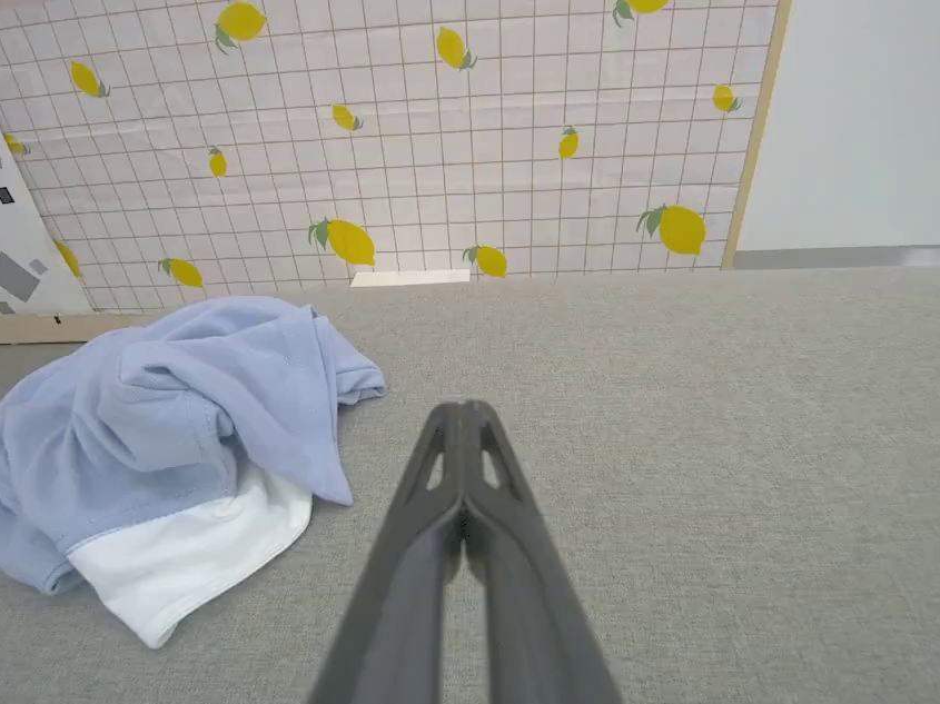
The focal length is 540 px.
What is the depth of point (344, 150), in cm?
90.1
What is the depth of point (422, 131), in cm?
87.7
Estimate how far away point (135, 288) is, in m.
1.087
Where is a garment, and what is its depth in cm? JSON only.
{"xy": [165, 434], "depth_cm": 23.1}
